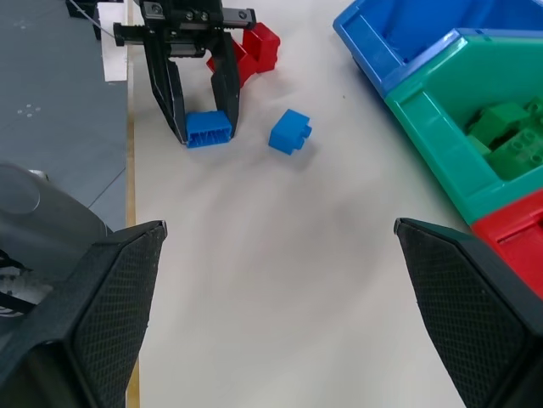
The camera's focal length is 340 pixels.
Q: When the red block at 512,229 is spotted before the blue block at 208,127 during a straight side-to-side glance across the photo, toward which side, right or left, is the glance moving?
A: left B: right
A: A: left
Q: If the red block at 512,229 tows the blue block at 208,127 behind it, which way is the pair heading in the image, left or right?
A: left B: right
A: B: right
